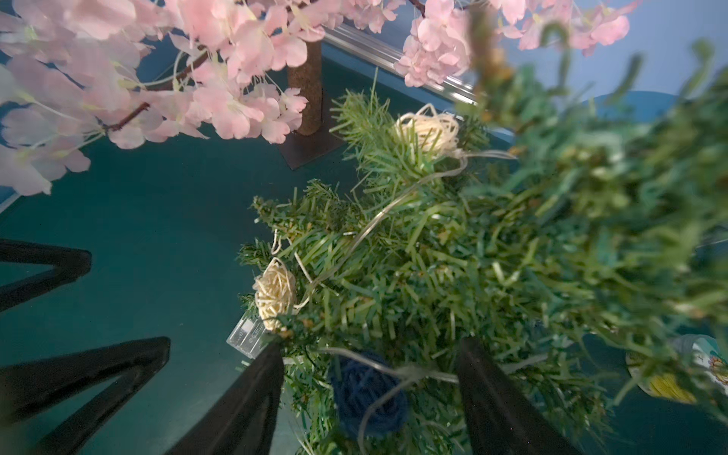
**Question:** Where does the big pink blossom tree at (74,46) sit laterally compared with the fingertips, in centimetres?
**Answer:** Left: 16.6 centimetres

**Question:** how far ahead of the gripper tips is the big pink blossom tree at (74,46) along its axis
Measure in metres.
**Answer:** 0.102 metres

